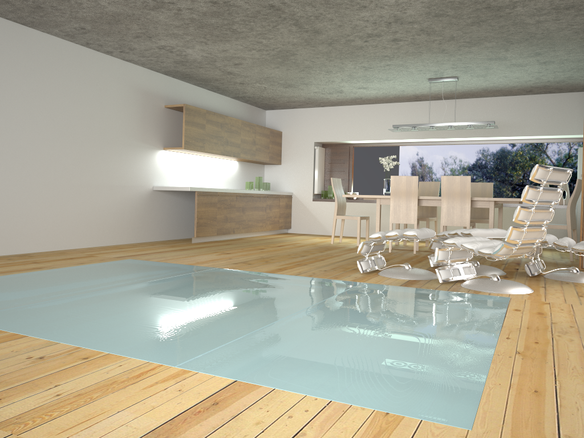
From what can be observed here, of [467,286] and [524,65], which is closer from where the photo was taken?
[467,286]

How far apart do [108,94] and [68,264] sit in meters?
2.66

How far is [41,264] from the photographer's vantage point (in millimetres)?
4714

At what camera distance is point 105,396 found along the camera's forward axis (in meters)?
1.68

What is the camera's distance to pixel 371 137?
365 inches

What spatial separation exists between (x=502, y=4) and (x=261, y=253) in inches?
144

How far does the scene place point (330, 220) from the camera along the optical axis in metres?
9.61

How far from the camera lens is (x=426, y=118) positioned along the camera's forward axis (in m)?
8.84

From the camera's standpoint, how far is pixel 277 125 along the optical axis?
1012 cm

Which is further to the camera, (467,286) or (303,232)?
(303,232)

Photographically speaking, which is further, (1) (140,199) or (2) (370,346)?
(1) (140,199)

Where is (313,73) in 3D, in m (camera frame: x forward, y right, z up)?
(7.11, 0.30, 1.84)

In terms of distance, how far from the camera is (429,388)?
1.83 meters

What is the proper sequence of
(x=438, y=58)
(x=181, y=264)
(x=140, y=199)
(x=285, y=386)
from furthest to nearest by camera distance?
1. (x=140, y=199)
2. (x=438, y=58)
3. (x=181, y=264)
4. (x=285, y=386)

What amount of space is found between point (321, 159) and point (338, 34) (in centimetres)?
461

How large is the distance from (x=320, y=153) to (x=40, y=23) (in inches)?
221

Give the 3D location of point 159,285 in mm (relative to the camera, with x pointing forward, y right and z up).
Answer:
(3777, -986, -610)

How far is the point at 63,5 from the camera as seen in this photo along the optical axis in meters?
4.80

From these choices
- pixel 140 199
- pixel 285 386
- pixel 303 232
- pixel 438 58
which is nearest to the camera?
pixel 285 386

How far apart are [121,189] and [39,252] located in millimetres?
1470

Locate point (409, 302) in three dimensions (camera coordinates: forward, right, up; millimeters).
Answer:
(3391, 786, -662)

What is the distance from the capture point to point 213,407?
1.62 meters

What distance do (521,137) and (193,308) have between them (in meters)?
7.08
